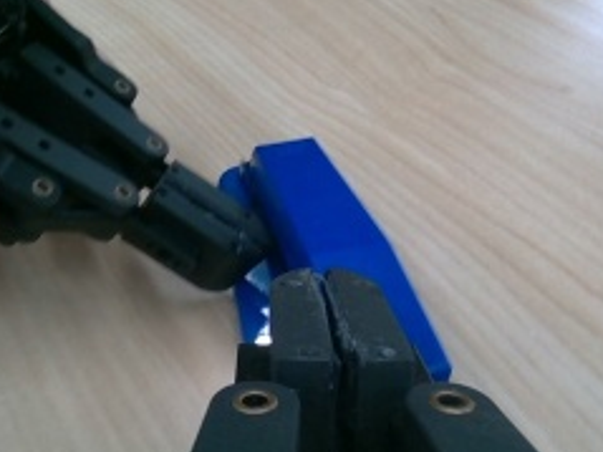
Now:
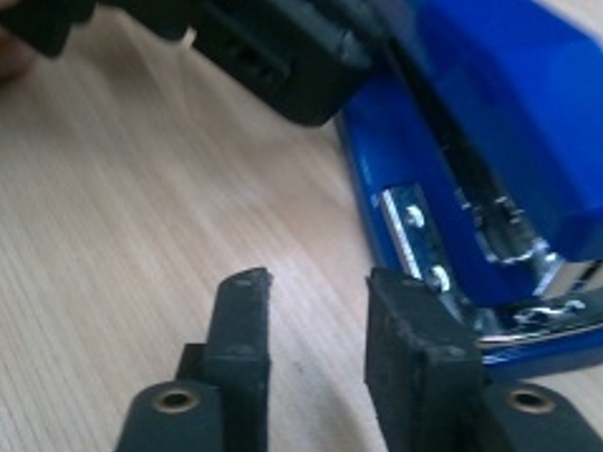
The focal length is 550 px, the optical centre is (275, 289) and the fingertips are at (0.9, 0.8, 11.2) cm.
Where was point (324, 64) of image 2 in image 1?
[222, 255]
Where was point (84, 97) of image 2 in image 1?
[26, 266]
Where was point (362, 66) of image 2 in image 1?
[253, 254]
